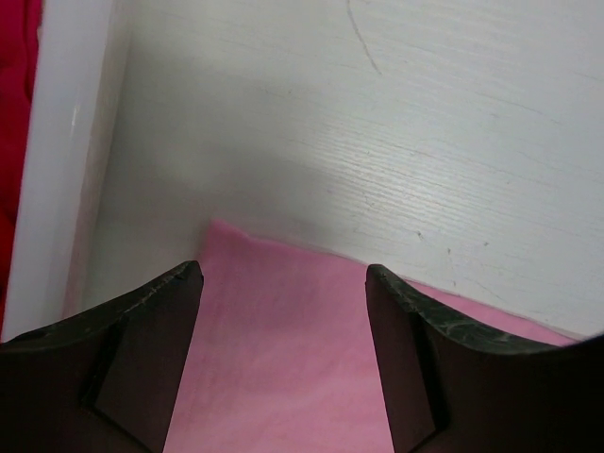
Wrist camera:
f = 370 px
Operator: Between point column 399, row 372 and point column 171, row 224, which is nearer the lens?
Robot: Point column 399, row 372.
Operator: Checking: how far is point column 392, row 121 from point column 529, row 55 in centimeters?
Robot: ~7.3 cm.
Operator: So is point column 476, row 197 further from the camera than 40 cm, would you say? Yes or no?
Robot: No.
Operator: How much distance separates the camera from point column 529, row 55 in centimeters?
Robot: ~17.8 cm.
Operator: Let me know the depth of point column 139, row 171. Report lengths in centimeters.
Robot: ~18.8 cm.
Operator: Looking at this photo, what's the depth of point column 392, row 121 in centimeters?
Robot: ~18.4 cm.
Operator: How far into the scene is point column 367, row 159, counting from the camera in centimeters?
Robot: ~18.8 cm.
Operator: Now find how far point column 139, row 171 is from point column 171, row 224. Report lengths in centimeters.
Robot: ~3.1 cm.
